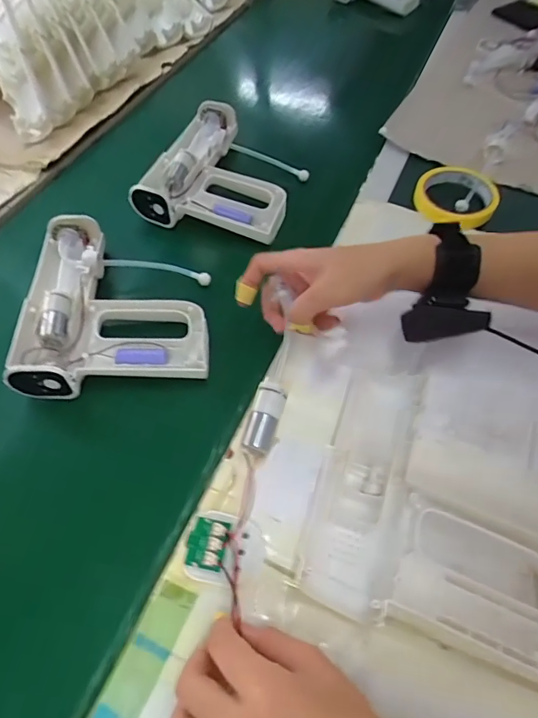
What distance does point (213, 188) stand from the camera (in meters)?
0.58

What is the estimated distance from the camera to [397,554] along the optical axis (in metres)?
0.33

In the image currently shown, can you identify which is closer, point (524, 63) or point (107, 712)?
point (107, 712)

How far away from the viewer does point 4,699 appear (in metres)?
0.55

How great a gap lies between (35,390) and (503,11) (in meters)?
0.97

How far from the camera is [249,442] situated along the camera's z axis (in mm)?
366

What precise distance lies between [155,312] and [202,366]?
0.08 m

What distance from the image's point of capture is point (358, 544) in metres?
0.34

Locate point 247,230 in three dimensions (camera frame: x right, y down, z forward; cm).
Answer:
(-2.5, -15.2, 53.6)

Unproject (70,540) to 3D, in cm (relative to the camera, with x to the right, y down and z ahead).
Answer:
(-29.9, 27.4, 68.7)

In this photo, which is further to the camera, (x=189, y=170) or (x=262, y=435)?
(x=189, y=170)

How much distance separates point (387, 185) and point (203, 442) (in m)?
0.50

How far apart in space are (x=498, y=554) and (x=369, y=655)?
122 mm

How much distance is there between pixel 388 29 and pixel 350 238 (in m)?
0.72

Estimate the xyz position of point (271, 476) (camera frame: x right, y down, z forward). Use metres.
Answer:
(0.002, 0.096, 0.374)

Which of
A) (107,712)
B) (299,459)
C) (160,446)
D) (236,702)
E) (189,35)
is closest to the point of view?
(236,702)

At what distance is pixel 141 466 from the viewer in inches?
29.86

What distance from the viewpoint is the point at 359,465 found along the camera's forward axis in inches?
14.44

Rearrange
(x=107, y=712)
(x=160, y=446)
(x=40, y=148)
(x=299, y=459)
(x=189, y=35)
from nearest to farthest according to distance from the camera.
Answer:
1. (x=107, y=712)
2. (x=299, y=459)
3. (x=40, y=148)
4. (x=160, y=446)
5. (x=189, y=35)

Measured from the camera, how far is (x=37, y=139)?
26.95 inches

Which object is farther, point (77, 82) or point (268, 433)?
point (77, 82)

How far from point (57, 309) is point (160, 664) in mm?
324

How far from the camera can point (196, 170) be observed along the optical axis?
1.961ft
